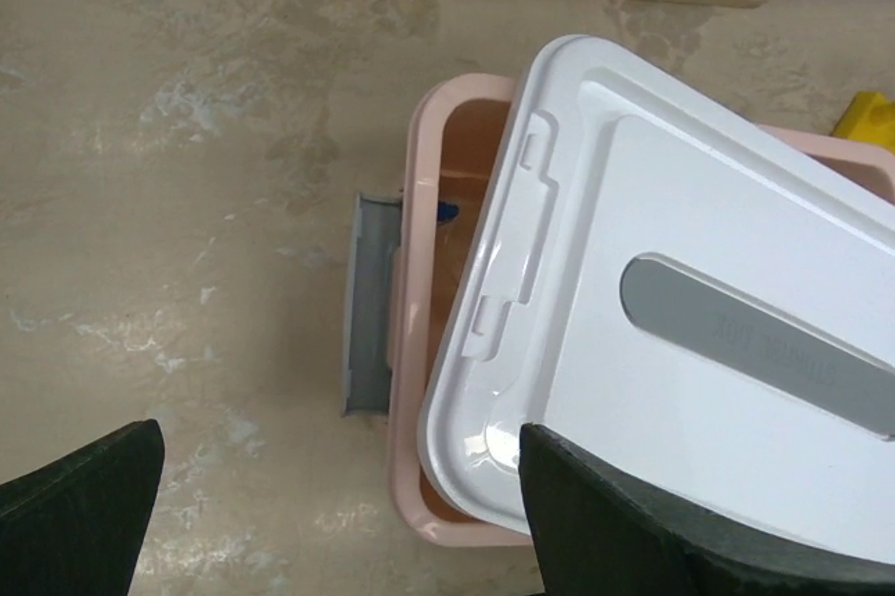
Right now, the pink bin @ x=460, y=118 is 19.1 cm from the gripper tips.
